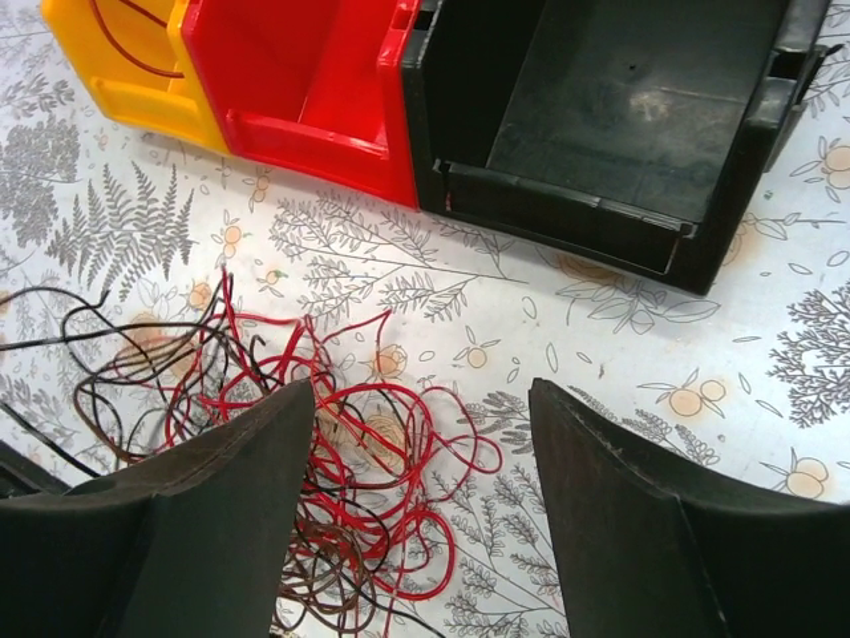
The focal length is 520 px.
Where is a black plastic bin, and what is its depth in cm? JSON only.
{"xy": [608, 132], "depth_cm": 22.5}
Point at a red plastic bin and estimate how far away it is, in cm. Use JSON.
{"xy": [299, 76], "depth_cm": 28.8}
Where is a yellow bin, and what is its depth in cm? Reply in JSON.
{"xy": [134, 96], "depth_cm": 30.0}
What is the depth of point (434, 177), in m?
0.210
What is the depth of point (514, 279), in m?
0.240
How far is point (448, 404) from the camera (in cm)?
24.8
